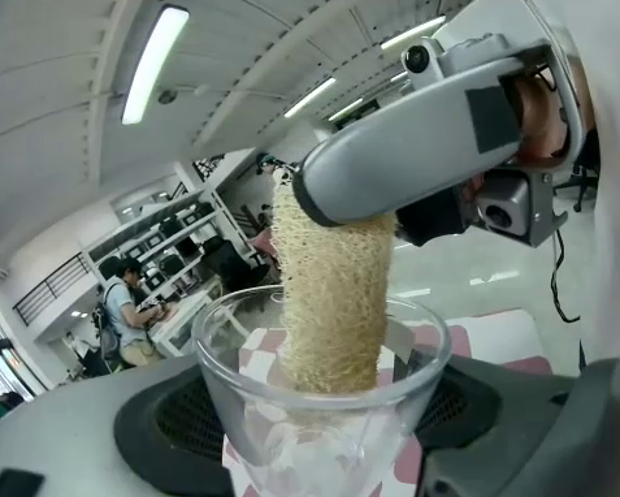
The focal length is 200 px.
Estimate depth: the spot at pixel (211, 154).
350.7 centimetres
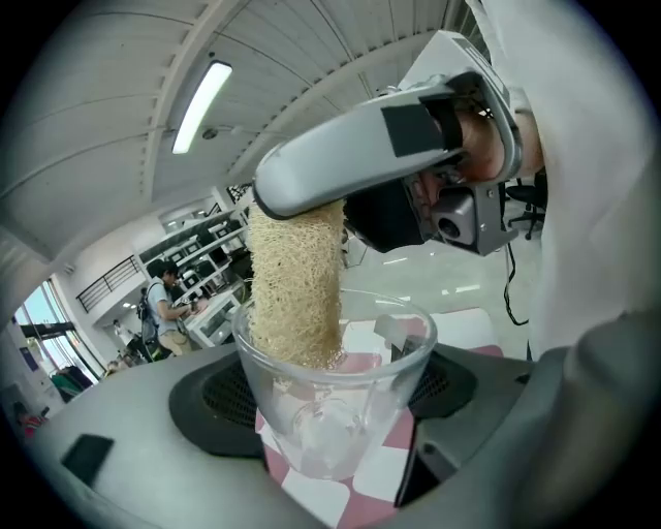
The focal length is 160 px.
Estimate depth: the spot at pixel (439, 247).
184.3 centimetres
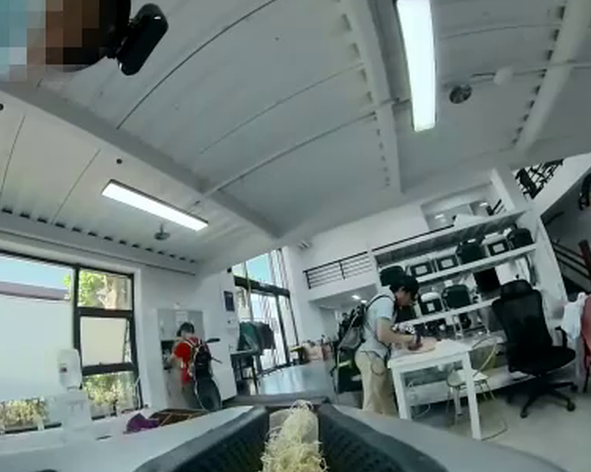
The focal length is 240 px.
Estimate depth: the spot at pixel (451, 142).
260.8 centimetres
